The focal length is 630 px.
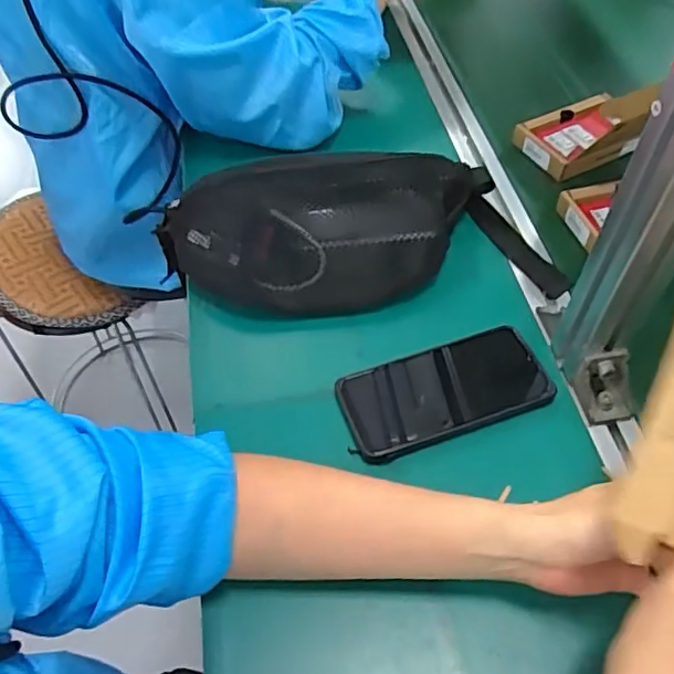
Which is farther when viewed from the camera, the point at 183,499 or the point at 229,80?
the point at 229,80

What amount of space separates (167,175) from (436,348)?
1.312 feet

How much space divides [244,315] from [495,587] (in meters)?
0.30

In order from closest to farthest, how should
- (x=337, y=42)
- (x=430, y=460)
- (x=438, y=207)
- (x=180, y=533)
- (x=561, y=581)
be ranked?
(x=180, y=533), (x=561, y=581), (x=430, y=460), (x=438, y=207), (x=337, y=42)

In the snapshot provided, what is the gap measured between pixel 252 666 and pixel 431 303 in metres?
0.31

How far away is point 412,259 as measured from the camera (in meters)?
0.55

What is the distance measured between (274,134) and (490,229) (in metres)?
0.24

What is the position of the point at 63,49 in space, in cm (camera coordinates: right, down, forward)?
(-26.2, -27.6, 60.6)

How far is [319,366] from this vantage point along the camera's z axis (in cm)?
52.4

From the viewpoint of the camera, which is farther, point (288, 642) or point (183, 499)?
point (288, 642)

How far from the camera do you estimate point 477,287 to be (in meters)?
0.57

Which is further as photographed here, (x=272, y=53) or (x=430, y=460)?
(x=272, y=53)

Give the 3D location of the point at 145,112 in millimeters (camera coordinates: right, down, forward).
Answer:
(-202, -237, 666)

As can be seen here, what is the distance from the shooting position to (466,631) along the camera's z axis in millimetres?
406

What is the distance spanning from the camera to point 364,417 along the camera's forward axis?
0.49 m

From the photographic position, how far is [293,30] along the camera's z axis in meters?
0.61

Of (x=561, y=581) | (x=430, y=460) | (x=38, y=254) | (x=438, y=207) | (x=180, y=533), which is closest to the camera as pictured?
(x=180, y=533)

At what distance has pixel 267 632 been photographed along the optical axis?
40.6cm

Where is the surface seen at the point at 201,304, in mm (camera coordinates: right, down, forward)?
(-121, -29, 563)

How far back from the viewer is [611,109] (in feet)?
1.96

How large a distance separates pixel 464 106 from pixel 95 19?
400 millimetres

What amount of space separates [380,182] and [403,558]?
31.5 centimetres

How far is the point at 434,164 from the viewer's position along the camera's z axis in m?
0.57
